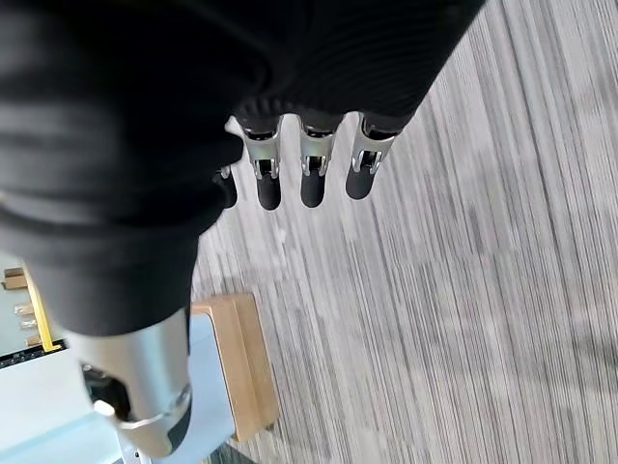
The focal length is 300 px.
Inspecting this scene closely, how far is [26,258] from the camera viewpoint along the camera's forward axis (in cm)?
5.0

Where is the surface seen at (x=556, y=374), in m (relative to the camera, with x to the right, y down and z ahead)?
(0.372, 0.181, 0.431)

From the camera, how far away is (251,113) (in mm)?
91

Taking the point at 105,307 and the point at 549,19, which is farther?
the point at 549,19

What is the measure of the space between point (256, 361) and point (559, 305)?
742 millimetres

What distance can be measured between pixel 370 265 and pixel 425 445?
375 mm

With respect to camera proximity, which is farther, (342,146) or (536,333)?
(342,146)

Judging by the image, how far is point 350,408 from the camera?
744 mm

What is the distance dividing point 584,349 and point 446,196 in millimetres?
269

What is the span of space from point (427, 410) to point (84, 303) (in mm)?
683

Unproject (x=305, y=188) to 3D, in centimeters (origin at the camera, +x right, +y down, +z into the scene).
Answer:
(0.7, -3.4, 17.6)

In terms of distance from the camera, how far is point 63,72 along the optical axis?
4.0cm

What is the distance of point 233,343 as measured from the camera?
2.874ft

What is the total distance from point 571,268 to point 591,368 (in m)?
0.140

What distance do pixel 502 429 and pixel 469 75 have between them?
1.791ft

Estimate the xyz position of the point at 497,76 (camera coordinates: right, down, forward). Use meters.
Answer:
(0.261, -0.218, 0.392)

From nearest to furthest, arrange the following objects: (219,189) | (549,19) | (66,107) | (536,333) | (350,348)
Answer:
(66,107)
(219,189)
(549,19)
(536,333)
(350,348)

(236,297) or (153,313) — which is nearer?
(153,313)

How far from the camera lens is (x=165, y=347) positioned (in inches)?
2.55

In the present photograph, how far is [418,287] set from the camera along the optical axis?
1.781 ft

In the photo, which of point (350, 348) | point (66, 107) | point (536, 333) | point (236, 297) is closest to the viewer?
point (66, 107)

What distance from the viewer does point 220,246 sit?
98.1 cm

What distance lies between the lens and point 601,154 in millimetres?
345
